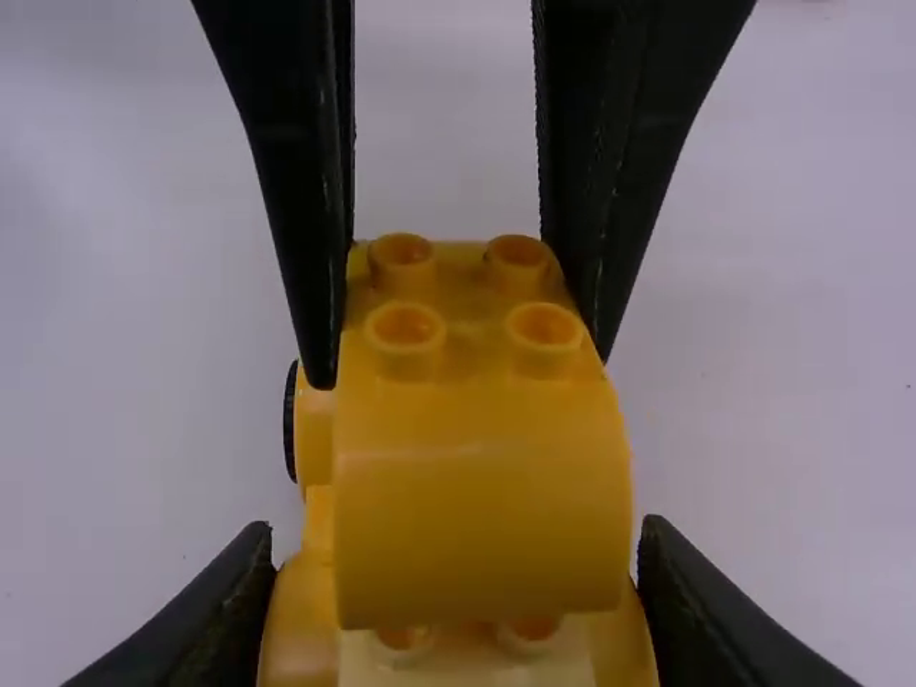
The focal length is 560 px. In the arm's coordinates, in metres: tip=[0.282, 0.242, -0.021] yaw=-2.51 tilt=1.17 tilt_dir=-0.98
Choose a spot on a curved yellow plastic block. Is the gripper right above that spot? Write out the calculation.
Curved yellow plastic block: at (480, 501)
Spot straight below the gripper: (463, 555)
Gap right in the image ~ -0.002 m
Gap up in the image ~ -0.010 m, ignoring height (the point only appears above the landing spot because of the viewpoint)
Image right, in the arm's axes = (cos(yaw), sin(yaw)) = (cos(-2.51), sin(-2.51)) = (-0.807, -0.590)
Image up, in the arm's axes = (-sin(yaw), cos(yaw)) = (0.590, -0.807)
Move = gap right * image right + gap up * image up = -0.002 * (-0.807, -0.590) + (-0.010) * (0.590, -0.807) = (-0.004, 0.009) m
Target = tip + move = (0.282, 0.242) + (-0.004, 0.009) = (0.278, 0.251) m
Distance to move = sqrt((-0.004)**2 + 0.009**2) = 0.010 m
Lined up (within 0.02 m)? 0.010 < 0.02, so yes
